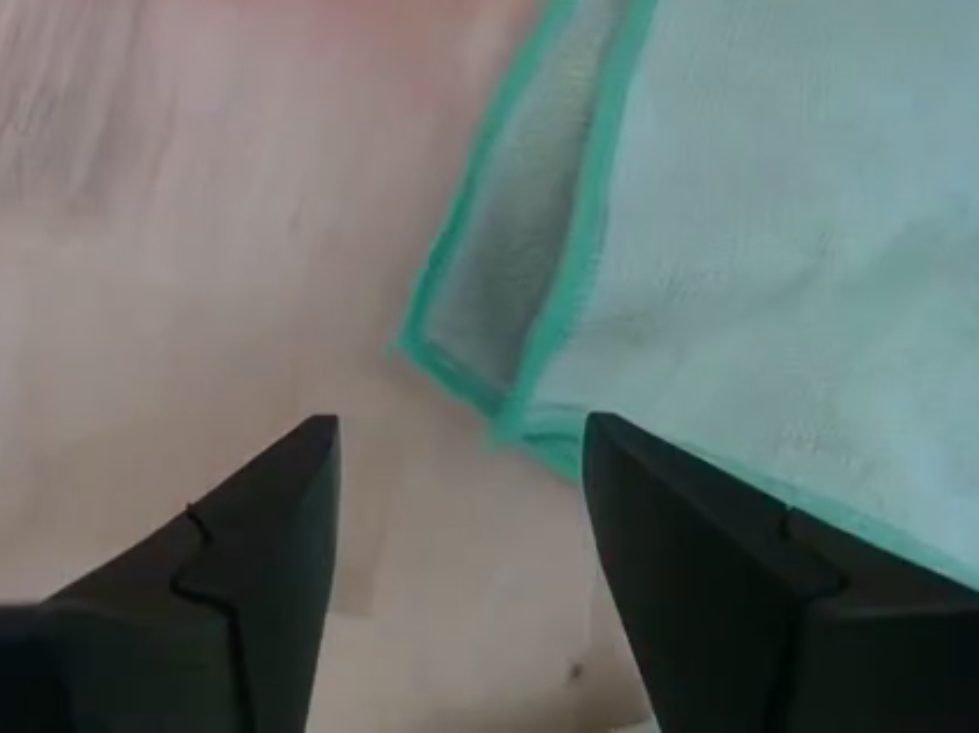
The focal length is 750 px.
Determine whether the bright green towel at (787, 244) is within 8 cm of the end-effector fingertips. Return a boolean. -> false
